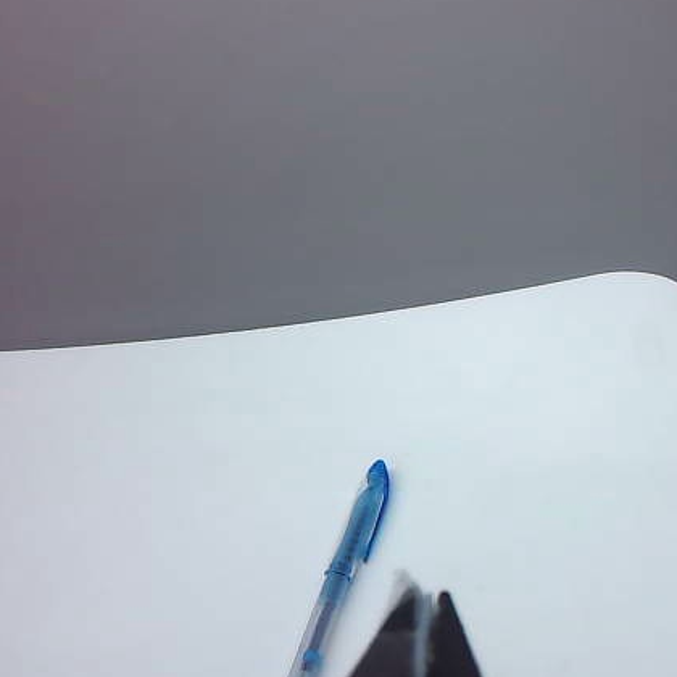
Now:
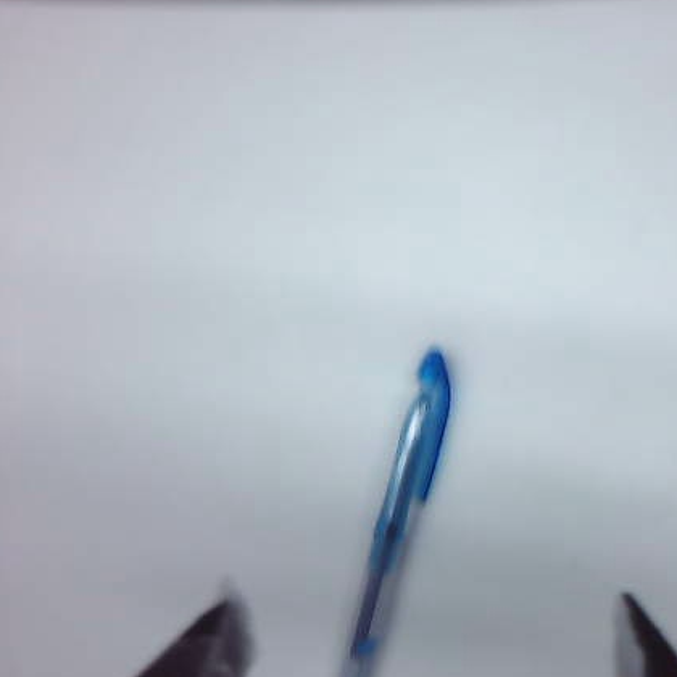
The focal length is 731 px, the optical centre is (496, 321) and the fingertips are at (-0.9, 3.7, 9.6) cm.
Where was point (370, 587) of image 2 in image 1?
[322, 614]
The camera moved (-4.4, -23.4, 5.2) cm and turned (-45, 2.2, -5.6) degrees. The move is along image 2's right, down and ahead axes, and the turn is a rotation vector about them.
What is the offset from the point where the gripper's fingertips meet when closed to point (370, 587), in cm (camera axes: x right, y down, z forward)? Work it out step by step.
In image 1: (322, 614)
Lens distortion: small
Corrected for the turn = (322, 614) rotated by (45, -2.2, 5.6) degrees = (289, -12)
Disparity in y = -12 − 587 = -599 px
Pixels from centre = -12 − 321 = -333 px
Depth = (focal length × move down − pixels from centre × move ahead) ÷ disparity = (731 × (-23.4) − (-333) × 5.2) ÷ (-599) = (-17105.4 − (-1731.6)) ÷ (-599) = -15373.8 ÷ (-599) = 25.7 cm
Right of the camera = (x − centre x) × depth ÷ focal length = (370 − 496) × 25.7 ÷ 731 = -4.4 cm
Down from the camera = (y − centre y) × depth ÷ focal length = (587 − 321) × 25.7 ÷ 731 = 9.4 cm
Offset = (right, down, depth) − fingertips = (-4.4, 9.4, 25.7) − (-0.9, 3.7, 9.6) = (-3.5, 5.7, 16.1) cm
Between the fingers? no
